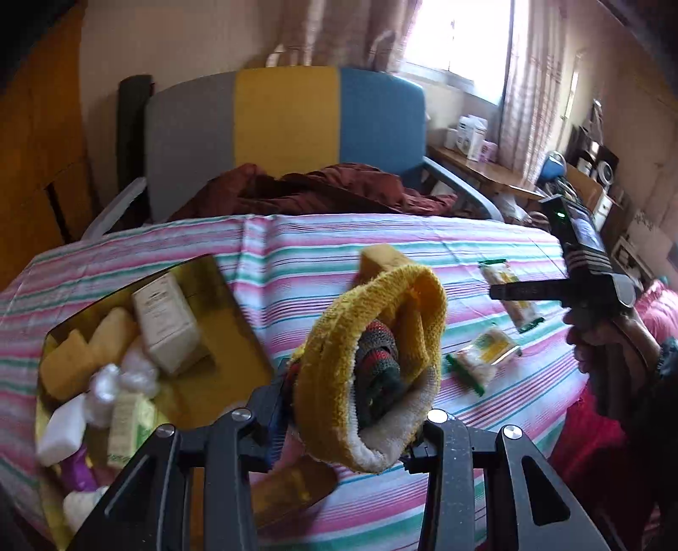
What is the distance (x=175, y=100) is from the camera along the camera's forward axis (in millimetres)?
606

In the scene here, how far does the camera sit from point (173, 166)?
2.422 feet

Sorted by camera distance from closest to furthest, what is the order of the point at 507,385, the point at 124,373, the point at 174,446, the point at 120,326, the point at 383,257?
1. the point at 174,446
2. the point at 124,373
3. the point at 120,326
4. the point at 507,385
5. the point at 383,257

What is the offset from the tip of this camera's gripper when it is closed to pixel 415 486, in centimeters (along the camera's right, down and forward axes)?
(6.5, 12.2, 3.6)

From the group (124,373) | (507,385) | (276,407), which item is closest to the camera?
(276,407)

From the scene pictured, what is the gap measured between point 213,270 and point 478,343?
12.67 inches

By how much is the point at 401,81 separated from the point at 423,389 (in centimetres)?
113.6

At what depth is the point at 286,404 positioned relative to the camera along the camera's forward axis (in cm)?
8.9

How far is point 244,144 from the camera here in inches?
30.17

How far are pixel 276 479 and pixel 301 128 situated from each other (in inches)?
37.97

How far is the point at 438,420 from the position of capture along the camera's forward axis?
0.073 meters

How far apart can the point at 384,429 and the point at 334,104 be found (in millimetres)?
1001

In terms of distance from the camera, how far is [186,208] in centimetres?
51.2

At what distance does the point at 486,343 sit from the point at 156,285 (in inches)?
14.87

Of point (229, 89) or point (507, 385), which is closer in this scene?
point (507, 385)

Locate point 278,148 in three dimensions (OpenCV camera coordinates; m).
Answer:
(-0.208, -0.526, 0.801)

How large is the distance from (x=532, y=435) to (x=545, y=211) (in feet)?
0.765

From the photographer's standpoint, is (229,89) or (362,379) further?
(229,89)

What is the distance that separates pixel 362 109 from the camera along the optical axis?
782 mm

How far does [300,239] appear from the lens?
404 millimetres

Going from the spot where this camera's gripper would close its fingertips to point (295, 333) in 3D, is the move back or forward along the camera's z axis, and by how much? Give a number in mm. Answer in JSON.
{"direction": "forward", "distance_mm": 143}

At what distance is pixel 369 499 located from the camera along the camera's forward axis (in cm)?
15.8

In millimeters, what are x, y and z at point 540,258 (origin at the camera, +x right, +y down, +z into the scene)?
(485, -90, 477)

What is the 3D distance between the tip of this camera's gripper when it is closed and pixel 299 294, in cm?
19.5

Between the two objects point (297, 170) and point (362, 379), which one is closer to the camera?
point (362, 379)

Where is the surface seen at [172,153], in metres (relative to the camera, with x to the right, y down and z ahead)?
(-0.606, -0.527, 0.710)

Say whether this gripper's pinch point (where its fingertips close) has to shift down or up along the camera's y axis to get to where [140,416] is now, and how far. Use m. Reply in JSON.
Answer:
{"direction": "down", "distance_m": 0.066}
